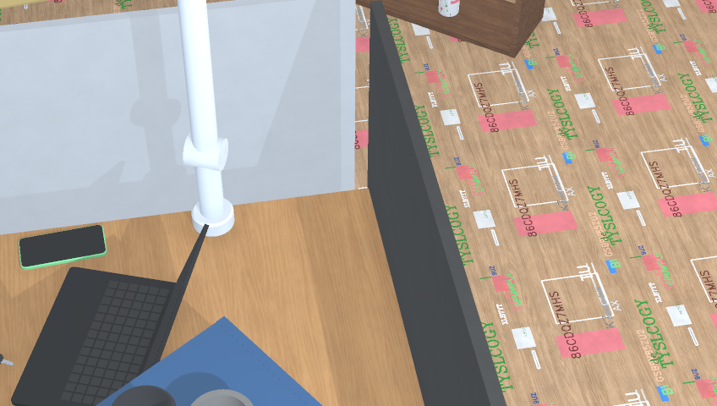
Between the laptop at x=101, y=335 and the surface at x=225, y=346, which is further from where the shot was taken?

the laptop at x=101, y=335

what is distance between the laptop at x=101, y=335 and the phone at x=62, y=247

0.23 meters

What depth would a depth sensor at the camera report for the phone at x=62, y=247?

2.45 meters

depth from camera for the surface at x=694, y=275

3.30 meters

How far off is the surface at x=62, y=259 from whoever took this picture?

2.43 meters

